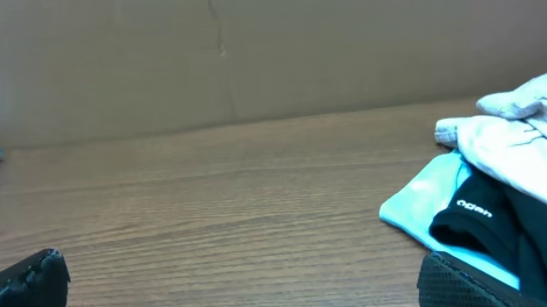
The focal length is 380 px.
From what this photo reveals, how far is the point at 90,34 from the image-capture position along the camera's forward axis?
567mm

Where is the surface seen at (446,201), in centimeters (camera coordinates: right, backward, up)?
(16.8, -38.7, -4.7)

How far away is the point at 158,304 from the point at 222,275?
61 mm

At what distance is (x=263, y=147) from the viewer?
0.560 m

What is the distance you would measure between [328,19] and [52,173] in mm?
494

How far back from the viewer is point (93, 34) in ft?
1.859

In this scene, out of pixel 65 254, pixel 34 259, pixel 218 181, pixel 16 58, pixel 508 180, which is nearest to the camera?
pixel 34 259

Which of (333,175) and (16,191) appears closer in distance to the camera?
(333,175)

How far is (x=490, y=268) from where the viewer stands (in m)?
0.316

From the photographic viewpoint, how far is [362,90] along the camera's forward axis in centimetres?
61.3

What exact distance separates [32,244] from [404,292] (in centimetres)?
40.3

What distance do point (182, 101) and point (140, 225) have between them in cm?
26.1

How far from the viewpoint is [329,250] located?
14.19 inches

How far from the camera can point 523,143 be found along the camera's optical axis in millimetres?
395

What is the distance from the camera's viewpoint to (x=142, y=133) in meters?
0.666

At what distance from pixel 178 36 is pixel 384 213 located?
39.5 centimetres

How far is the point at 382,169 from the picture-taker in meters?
0.468

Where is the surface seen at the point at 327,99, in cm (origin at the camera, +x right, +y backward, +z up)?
(8.7, -62.2, 8.9)

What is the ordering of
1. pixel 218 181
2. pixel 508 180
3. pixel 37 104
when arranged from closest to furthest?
pixel 508 180 → pixel 218 181 → pixel 37 104

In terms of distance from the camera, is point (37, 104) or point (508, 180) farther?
point (37, 104)

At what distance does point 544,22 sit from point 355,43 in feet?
0.861

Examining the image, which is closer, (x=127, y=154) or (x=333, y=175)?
(x=333, y=175)

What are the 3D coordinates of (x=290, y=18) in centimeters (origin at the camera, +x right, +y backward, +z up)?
(2.4, -55.2, 20.1)
